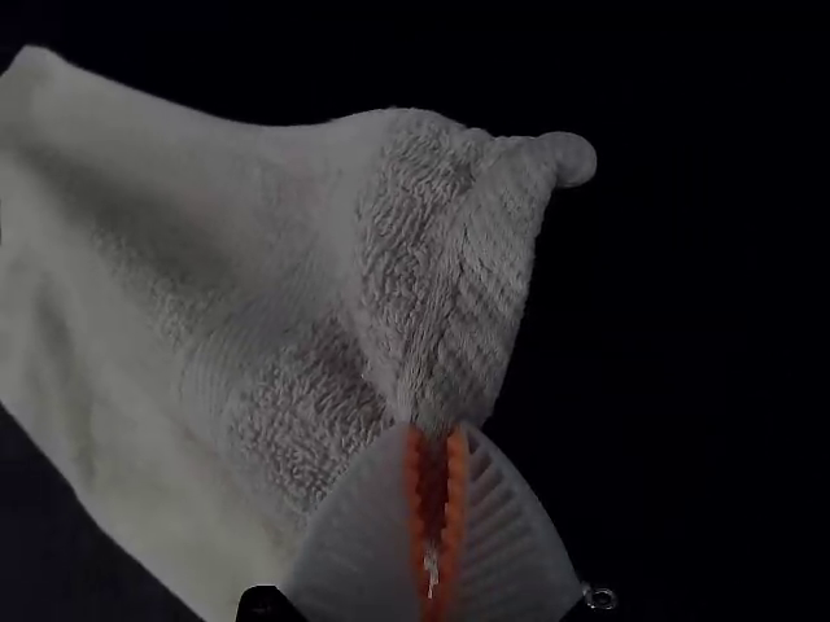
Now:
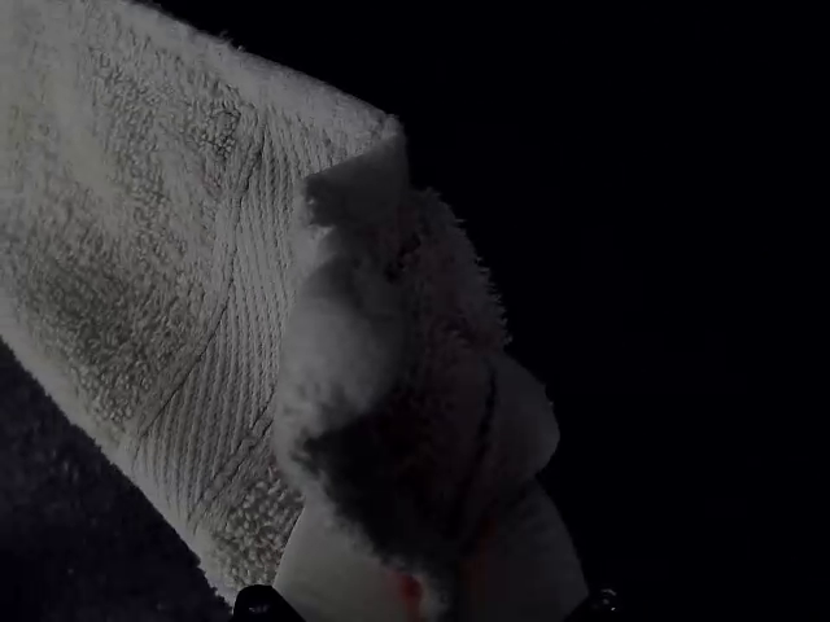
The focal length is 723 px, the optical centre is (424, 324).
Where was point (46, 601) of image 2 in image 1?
out of view
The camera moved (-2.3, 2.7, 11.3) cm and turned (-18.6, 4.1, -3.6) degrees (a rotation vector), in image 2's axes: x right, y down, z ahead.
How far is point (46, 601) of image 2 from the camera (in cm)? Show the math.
In image 1: out of view, so can't triangulate
Estimated depth ≈ 20.3 cm
